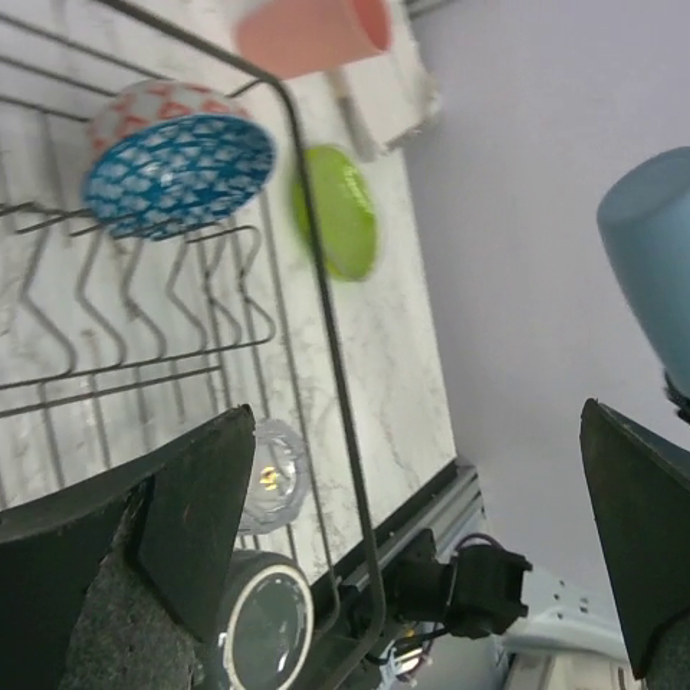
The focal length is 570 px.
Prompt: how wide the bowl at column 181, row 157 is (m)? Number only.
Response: 0.113

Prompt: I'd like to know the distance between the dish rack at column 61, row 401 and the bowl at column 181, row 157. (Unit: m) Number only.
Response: 0.163

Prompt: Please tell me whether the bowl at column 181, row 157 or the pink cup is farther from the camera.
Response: pink cup

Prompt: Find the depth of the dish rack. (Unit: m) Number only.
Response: 0.336

